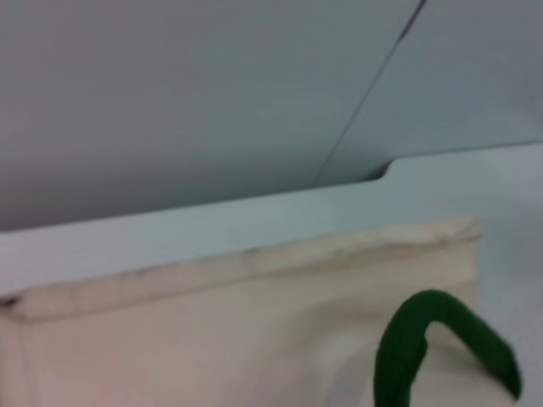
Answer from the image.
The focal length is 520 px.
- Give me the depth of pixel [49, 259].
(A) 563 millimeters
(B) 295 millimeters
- B
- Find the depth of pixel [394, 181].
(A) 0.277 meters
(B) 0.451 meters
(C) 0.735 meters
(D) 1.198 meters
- B
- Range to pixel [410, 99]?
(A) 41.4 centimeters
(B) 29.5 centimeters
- A
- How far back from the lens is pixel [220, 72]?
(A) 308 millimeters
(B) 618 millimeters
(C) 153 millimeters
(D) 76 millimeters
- A
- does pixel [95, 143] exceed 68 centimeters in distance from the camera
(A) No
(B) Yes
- A
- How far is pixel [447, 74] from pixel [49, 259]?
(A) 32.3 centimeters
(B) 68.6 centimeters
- A
